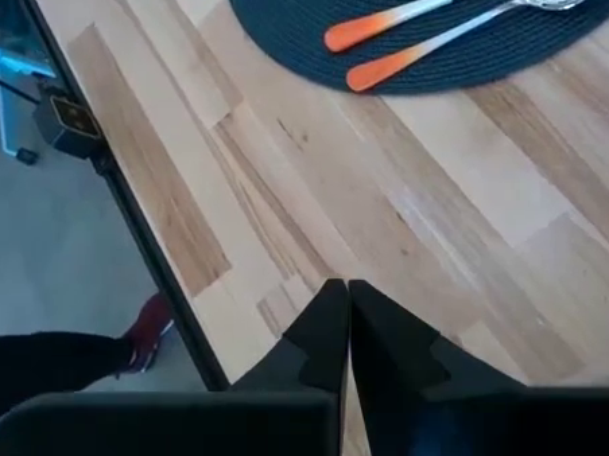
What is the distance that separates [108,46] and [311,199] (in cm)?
29.7

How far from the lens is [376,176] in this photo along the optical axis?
327 millimetres

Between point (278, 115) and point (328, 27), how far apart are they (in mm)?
82

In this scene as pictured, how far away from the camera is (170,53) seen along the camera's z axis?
42.4cm

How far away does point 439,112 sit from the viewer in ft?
1.039

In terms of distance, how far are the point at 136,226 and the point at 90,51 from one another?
0.701ft

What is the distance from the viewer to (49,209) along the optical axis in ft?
5.094

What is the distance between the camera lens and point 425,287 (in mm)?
301

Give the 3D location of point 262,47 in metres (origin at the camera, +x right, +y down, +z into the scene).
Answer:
(-0.037, -0.159, 0.383)

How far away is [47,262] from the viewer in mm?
1503

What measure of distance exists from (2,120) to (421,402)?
80.72 inches

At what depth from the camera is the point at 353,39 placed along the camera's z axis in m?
0.343

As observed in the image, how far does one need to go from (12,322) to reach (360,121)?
1.630 m

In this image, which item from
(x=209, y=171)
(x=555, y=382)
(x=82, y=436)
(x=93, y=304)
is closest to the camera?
(x=82, y=436)

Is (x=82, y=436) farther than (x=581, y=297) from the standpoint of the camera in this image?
No

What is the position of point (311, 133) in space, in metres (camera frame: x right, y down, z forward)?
(0.006, -0.076, 0.353)

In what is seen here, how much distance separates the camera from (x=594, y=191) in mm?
270

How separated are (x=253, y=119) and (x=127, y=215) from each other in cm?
15.3

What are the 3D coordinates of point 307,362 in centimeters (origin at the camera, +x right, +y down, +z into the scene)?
(0.1, 2.0, 6.4)

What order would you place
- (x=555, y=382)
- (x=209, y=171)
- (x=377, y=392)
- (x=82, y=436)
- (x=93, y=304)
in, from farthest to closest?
(x=93, y=304) > (x=209, y=171) > (x=555, y=382) > (x=377, y=392) > (x=82, y=436)

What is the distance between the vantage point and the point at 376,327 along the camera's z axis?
7.8 cm

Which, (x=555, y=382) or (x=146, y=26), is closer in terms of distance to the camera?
(x=555, y=382)

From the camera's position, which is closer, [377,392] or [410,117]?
[377,392]
